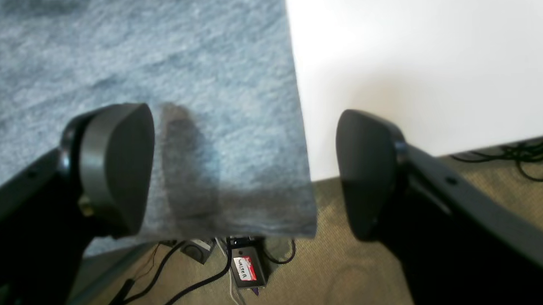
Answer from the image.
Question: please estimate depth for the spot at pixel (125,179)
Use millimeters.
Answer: 76 millimeters

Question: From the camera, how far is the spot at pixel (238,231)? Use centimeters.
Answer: 14 centimeters

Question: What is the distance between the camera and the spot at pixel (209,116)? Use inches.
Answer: 5 inches

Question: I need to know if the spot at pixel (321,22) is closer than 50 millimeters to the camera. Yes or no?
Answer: No

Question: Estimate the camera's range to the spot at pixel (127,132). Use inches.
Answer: 3 inches

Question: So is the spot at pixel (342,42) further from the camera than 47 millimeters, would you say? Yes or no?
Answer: Yes

